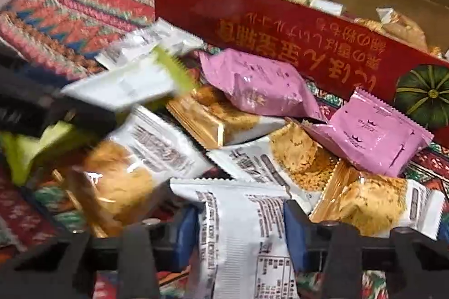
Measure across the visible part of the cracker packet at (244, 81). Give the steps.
Actual size ≈ 8.4 cm
Edges: (202, 71), (315, 99)
Size in pixels = √((315 - 202)² + (99 - 71)²) = 116 px
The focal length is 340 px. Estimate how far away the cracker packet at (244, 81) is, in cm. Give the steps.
Distance = focal length × actual size / size in pixels = 340 × 8.4 / 116 = 24.6 cm
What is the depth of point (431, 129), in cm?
24.8
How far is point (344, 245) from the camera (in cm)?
8.2
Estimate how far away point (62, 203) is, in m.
0.170
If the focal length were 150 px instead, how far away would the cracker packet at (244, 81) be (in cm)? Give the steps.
Distance = focal length × actual size / size in pixels = 150 × 8.4 / 116 = 10.9 cm
